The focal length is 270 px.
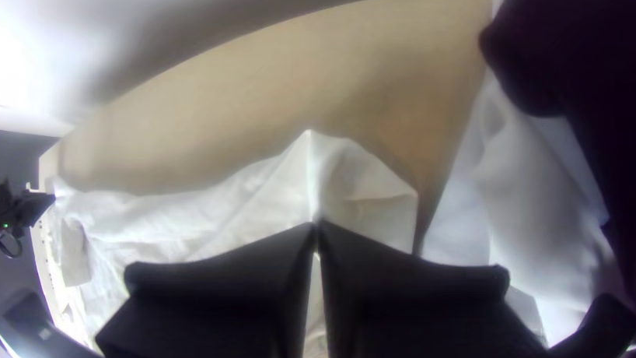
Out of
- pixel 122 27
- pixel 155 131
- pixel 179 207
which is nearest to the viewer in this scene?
pixel 179 207

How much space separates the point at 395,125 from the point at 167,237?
171mm

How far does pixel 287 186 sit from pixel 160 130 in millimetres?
128

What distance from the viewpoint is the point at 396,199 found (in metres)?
0.125

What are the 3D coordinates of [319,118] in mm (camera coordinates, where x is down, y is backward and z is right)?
(-32, -142, 1)

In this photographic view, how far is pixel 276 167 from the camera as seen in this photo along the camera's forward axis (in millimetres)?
146

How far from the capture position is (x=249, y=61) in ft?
0.517

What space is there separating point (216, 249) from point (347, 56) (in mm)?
142

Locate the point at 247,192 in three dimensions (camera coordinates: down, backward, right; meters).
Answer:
(0.008, -0.152, -0.041)

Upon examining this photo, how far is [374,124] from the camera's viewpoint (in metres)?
0.131

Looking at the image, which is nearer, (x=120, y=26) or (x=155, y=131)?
(x=155, y=131)

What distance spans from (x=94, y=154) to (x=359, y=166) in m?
0.316

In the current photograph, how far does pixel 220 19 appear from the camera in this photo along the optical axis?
0.181m

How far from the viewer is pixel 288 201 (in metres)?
0.145

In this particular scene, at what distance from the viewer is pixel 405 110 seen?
4.96 inches

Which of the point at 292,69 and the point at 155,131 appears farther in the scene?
the point at 155,131

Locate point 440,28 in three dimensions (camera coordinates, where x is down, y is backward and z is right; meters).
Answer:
(-0.080, -0.117, 0.067)

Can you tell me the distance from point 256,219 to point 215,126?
69mm

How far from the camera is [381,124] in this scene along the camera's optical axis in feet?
0.427

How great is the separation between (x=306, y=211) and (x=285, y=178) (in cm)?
2.1

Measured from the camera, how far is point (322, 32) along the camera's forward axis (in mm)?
140

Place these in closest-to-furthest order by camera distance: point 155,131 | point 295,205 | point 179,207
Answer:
point 295,205 < point 179,207 < point 155,131

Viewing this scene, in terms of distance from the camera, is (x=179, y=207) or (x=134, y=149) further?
(x=134, y=149)
